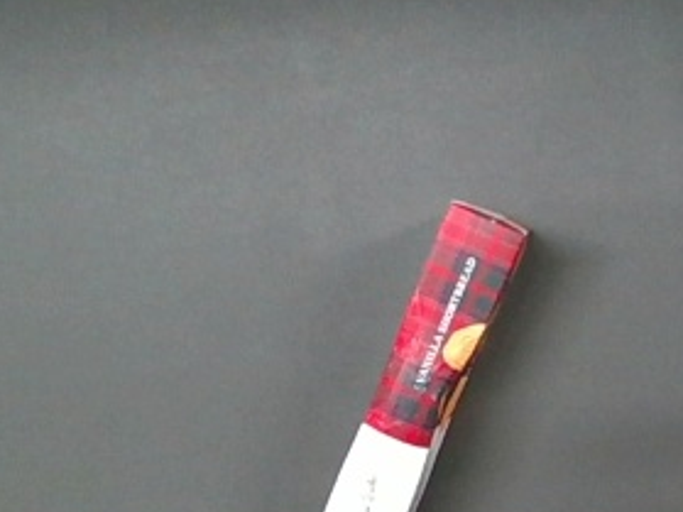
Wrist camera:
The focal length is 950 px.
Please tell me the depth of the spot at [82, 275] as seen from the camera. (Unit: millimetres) 585 mm
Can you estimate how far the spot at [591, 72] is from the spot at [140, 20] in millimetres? 254 mm
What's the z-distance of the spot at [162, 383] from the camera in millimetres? 578 mm
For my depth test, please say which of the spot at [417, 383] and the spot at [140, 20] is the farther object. the spot at [140, 20]
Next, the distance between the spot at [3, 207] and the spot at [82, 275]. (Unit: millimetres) 59 mm
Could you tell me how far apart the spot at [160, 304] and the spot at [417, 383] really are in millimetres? 180 mm
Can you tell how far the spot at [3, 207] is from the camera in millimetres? 593 mm
